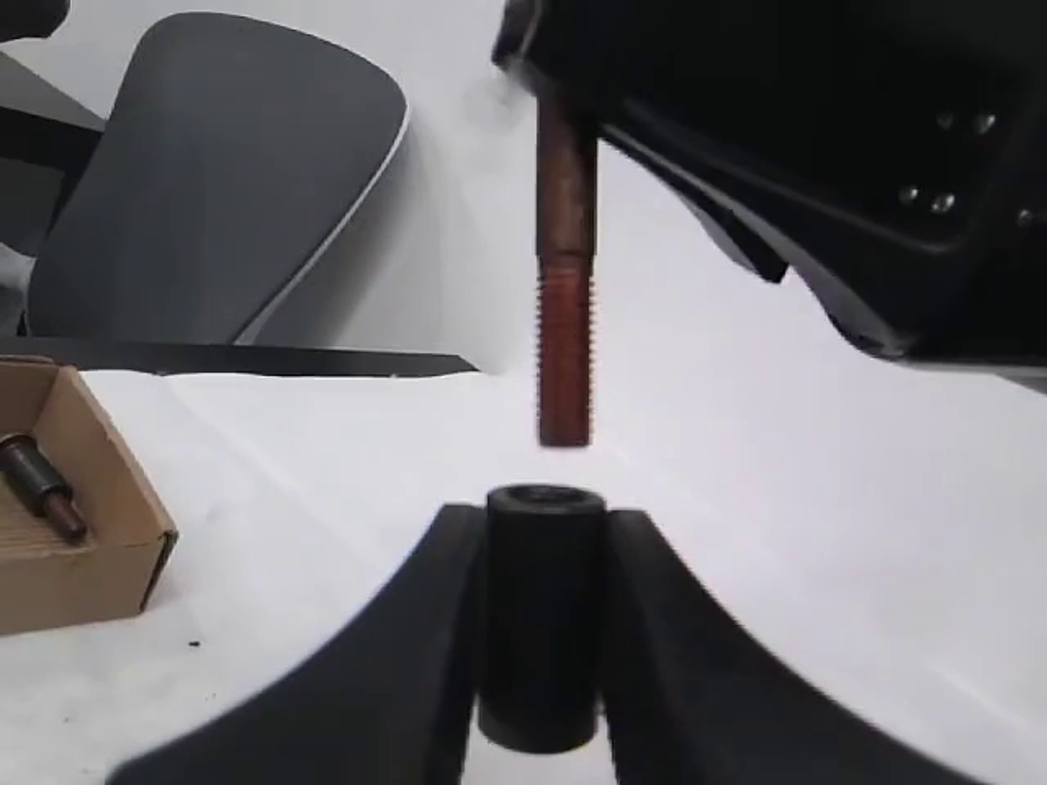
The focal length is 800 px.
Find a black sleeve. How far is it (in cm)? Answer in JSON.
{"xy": [542, 622], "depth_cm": 10.6}
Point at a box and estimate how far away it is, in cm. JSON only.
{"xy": [89, 581], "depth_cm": 31.0}
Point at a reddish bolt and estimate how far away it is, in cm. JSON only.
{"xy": [566, 309], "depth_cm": 11.8}
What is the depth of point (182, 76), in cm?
102.6
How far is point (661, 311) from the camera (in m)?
0.76
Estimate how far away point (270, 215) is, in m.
0.90
